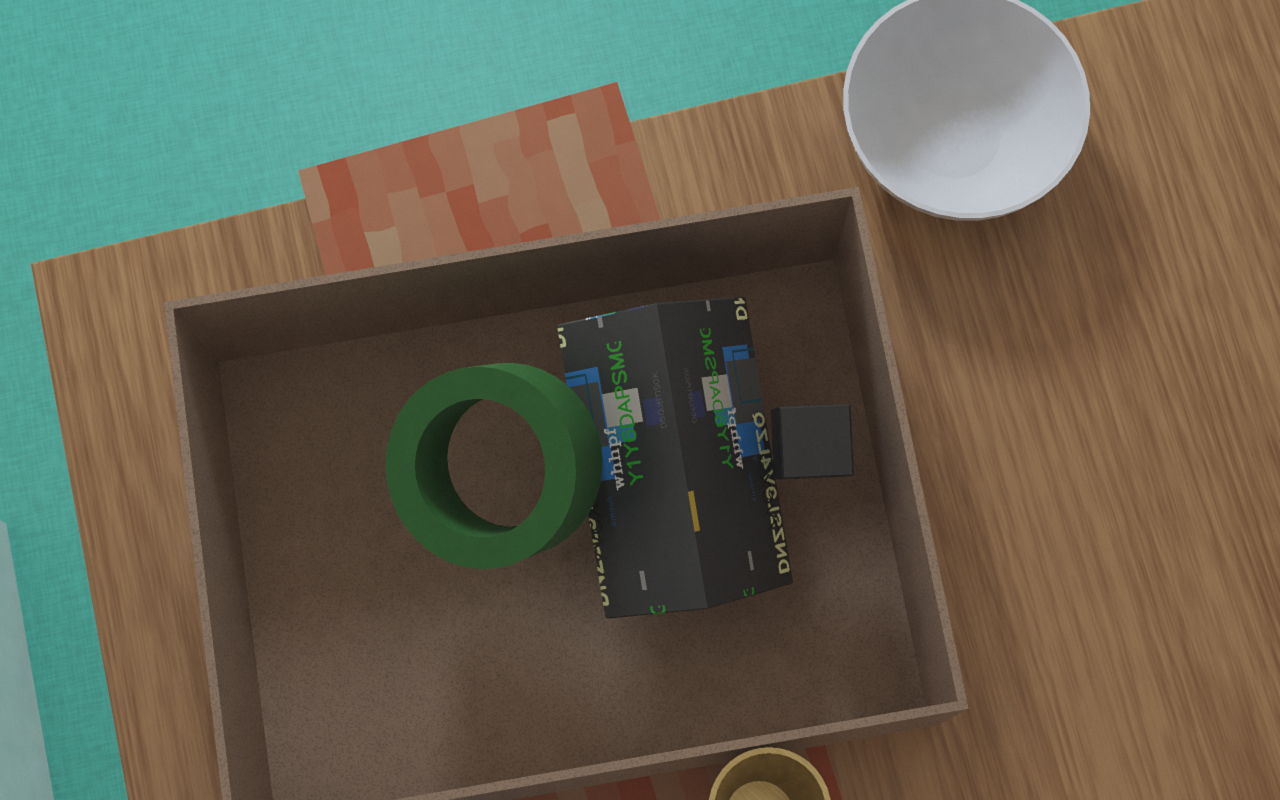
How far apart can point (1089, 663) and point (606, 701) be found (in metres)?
0.29

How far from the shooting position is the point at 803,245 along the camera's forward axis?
1.18 meters

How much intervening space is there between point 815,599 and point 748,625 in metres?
0.04

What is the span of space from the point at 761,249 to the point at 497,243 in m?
0.17

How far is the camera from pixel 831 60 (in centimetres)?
197.9

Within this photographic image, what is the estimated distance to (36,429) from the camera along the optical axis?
189.5 cm

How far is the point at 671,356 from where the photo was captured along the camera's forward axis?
1062 millimetres

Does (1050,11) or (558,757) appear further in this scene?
(1050,11)

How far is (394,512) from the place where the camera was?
1186 millimetres

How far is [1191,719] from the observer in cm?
115.5

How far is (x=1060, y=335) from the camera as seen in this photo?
121.2 centimetres

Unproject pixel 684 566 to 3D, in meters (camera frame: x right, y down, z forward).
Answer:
(0.024, 0.091, 1.062)

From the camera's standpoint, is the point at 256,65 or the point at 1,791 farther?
the point at 256,65

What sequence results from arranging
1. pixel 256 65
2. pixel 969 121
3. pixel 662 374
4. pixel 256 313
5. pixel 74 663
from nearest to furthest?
pixel 662 374 < pixel 256 313 < pixel 969 121 < pixel 74 663 < pixel 256 65

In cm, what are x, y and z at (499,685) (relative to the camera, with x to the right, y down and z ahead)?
(-8.4, 17.1, 116.0)

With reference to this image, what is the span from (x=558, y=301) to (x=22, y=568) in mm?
878

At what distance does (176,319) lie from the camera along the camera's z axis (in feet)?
3.61
